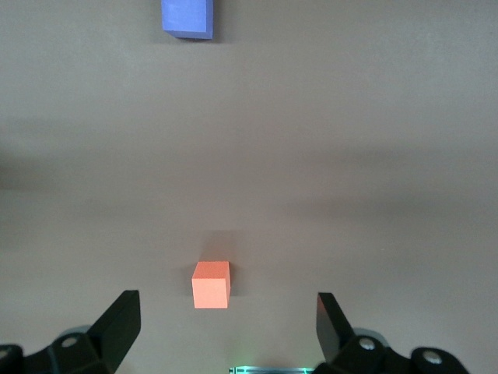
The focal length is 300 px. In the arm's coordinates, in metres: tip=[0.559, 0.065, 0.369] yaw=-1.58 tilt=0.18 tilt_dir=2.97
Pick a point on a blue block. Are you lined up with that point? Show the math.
Blue block: at (187, 19)
Going straight down, the gripper lands at: (248, 160)
Offset right in the image ≈ -0.077 m
Offset up in the image ≈ 0.205 m
Image right, in the arm's axes = (cos(yaw), sin(yaw)) = (cos(-1.58), sin(-1.58)) = (-0.009, -1.000)
Image up, in the arm's axes = (-sin(yaw), cos(yaw)) = (1.000, -0.009)
Move = offset right × image right + offset up × image up = -0.077 × (-0.009, -1.000) + 0.205 × (1.000, -0.009) = (0.206, 0.075) m
Goal = tip + move = (0.559, 0.065) + (0.206, 0.075) = (0.765, 0.140) m
Distance to move = √(0.206² + 0.075²) = 0.219 m
Lined up (within 0.02 m)? 0.219 ≥ 0.02, so no
